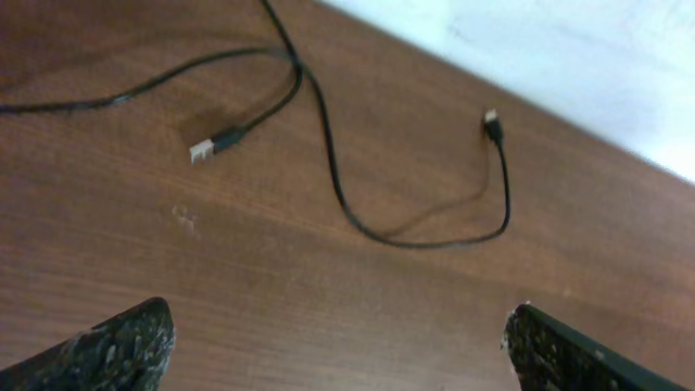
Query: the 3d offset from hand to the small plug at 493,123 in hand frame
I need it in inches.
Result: Right 4.5 inches, up 0.1 inches and forward 7.9 inches.
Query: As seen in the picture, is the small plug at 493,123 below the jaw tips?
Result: No.
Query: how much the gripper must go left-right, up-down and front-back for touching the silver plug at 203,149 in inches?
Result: Left 3.2 inches, up 0.3 inches and forward 4.8 inches.
